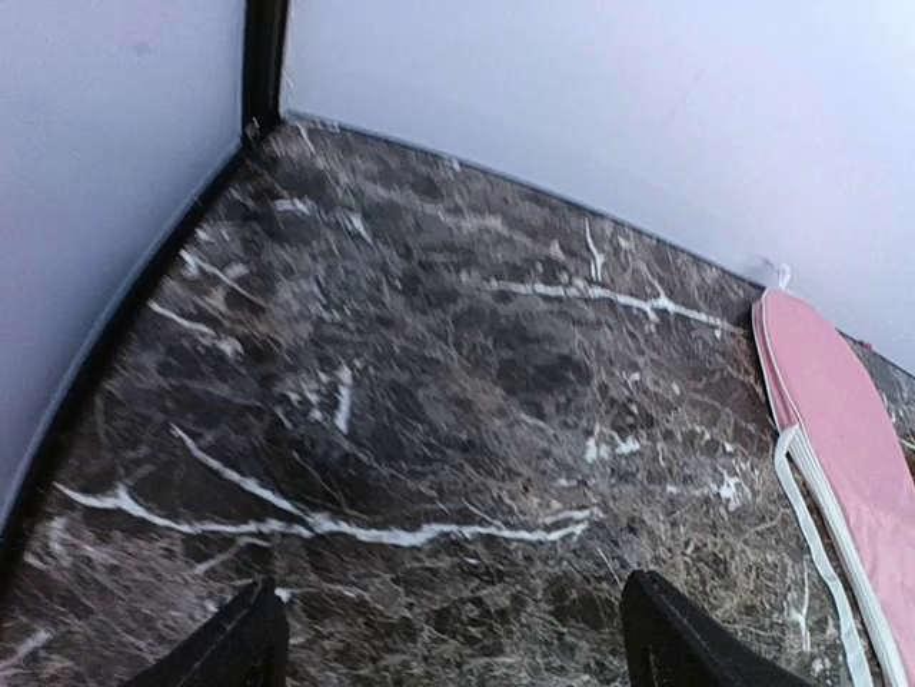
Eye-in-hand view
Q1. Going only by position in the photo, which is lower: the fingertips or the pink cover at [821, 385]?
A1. The fingertips.

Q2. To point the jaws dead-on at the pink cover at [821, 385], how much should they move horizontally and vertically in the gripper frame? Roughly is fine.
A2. Right 341 millimetres, down 92 millimetres.

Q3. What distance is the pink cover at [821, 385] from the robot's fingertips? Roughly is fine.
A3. 434 millimetres.

